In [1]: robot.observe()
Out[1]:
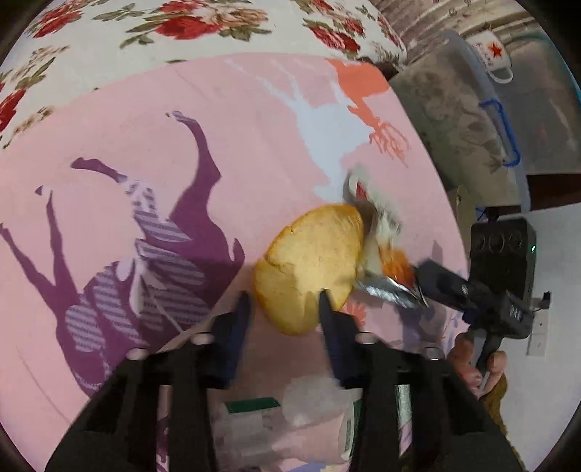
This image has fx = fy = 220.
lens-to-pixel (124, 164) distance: 103 mm
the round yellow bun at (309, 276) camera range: 126 mm
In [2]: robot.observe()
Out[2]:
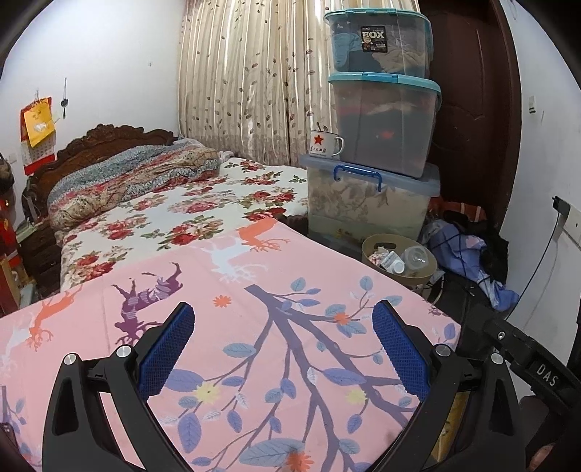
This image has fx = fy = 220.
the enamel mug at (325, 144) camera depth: 671 mm
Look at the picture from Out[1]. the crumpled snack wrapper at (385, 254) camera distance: 150 mm
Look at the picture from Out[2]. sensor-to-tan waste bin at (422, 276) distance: 462 mm
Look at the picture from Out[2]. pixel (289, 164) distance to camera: 1559 mm
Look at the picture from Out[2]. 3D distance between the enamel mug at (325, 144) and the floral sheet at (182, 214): 677 mm
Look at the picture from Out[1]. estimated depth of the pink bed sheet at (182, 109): 126 mm
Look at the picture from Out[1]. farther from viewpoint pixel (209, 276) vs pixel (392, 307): pixel (392, 307)
